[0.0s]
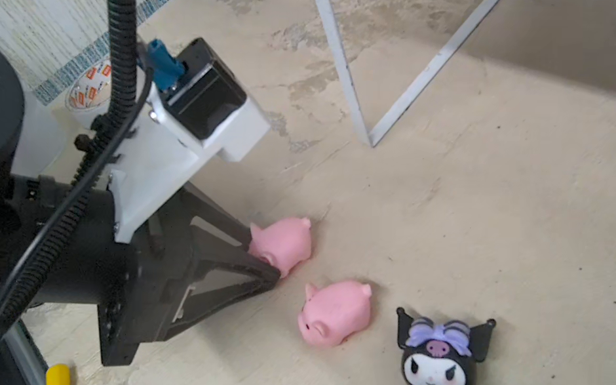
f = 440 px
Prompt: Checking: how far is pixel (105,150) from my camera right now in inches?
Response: ~7.1 in

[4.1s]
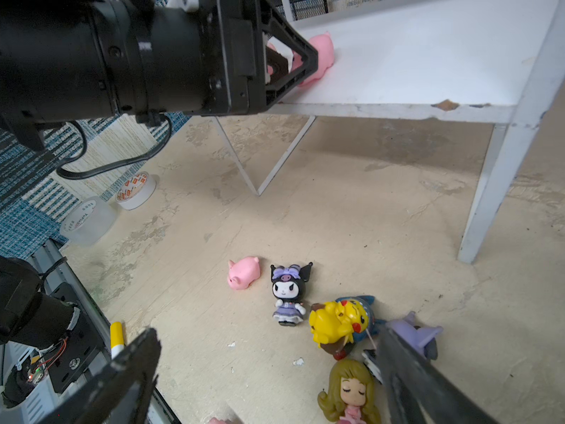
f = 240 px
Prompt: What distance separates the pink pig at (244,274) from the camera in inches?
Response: ~11.7 in

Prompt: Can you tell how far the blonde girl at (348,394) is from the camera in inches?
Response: ~7.5 in

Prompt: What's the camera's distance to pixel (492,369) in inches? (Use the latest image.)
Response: ~7.9 in

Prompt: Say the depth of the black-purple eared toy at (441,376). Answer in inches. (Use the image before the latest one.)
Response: ~8.3 in

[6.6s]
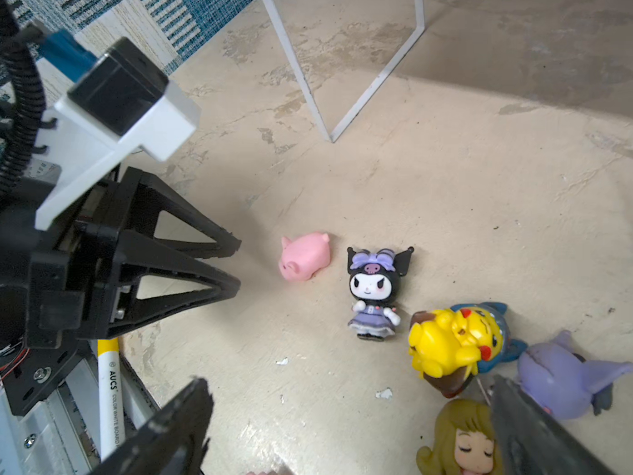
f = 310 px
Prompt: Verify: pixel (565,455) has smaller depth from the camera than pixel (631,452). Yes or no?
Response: yes

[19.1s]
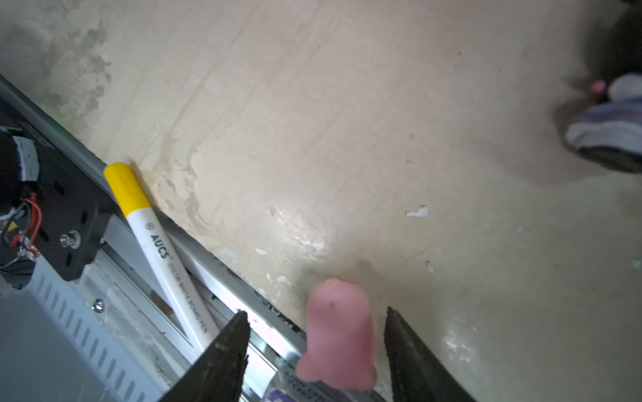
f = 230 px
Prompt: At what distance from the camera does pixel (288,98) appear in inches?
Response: ~4.8 in

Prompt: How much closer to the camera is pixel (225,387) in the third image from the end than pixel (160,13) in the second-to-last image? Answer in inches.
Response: 13.9 in

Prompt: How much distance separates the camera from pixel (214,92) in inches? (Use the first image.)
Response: ~7.9 in

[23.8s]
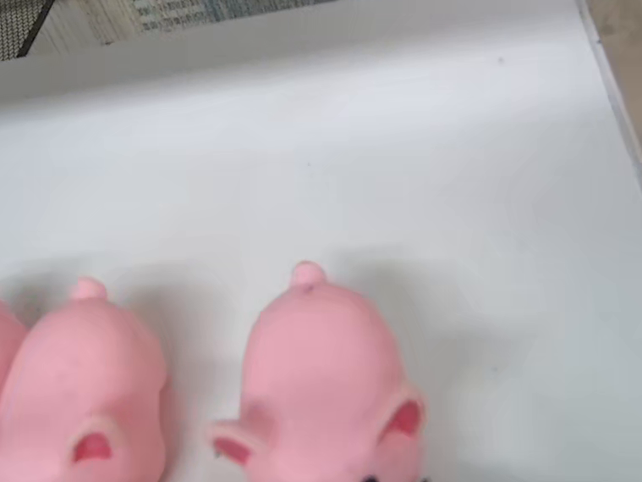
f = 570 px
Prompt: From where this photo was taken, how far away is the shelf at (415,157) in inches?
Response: ~6.1 in

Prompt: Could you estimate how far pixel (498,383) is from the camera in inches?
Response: ~4.5 in

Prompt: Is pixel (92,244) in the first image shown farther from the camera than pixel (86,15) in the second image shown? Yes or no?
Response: yes

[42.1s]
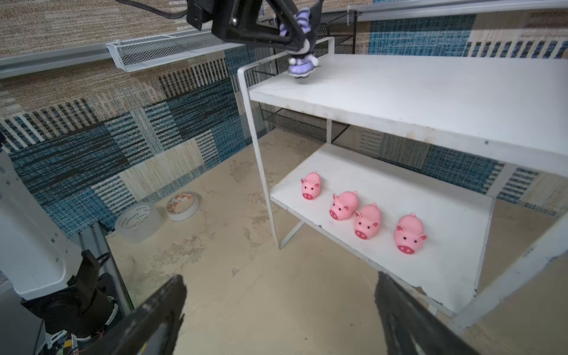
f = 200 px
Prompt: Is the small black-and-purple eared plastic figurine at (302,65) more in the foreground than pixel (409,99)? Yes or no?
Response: no

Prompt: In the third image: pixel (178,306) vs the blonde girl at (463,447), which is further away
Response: pixel (178,306)

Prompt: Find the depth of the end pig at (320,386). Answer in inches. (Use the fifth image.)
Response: ~3.5 in

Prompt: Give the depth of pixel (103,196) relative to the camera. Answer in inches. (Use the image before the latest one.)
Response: ~7.0 in

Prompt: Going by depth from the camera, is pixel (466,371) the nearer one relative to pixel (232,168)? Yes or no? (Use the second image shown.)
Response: yes

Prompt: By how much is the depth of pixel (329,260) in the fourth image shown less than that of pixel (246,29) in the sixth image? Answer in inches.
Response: 3.0 in

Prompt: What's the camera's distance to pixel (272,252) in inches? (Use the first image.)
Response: ~11.5 in

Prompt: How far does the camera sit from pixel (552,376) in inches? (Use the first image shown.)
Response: ~8.7 in

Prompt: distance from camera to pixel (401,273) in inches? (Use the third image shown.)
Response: ~8.5 in

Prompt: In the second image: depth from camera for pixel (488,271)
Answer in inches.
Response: ~9.5 in

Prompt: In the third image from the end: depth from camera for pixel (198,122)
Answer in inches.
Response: ~5.6 in

